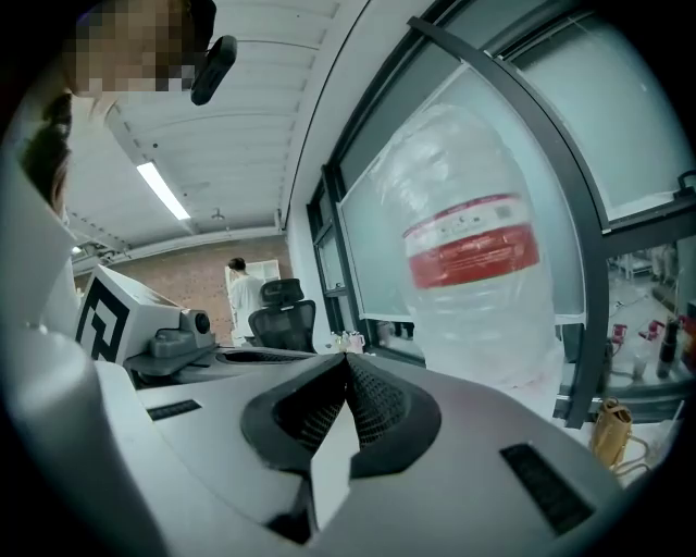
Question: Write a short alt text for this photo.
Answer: Fisheye view from a gripper in a workspace beside large windows.

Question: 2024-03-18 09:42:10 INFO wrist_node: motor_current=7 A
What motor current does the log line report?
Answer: The log line reports a motor current of 7 A.

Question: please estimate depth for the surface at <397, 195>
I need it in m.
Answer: 0.253

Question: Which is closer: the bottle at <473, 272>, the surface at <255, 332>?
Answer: bottle at <473, 272>

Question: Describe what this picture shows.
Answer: A wide fisheye view over a gripper's dark textured fingers shows a large clear plastic container with a red and white label, windows on the right, and a person standing near an office chair in the background.

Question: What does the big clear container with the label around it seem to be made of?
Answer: Clear plastic

